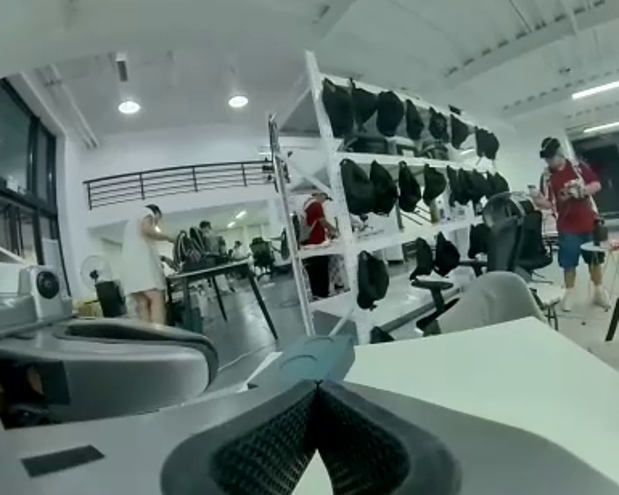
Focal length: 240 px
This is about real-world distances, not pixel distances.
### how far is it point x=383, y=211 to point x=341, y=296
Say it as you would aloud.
seventy-three centimetres

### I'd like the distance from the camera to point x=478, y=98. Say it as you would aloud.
two hundred ninety-eight centimetres

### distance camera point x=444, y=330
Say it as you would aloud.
ninety-nine centimetres

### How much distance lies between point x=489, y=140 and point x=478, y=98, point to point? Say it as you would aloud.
two hundred two centimetres

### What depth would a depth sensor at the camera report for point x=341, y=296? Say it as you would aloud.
one hundred sixty-seven centimetres

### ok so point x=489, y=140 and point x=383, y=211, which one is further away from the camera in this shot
point x=489, y=140

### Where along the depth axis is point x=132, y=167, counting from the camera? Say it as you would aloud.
five hundred fifty-eight centimetres

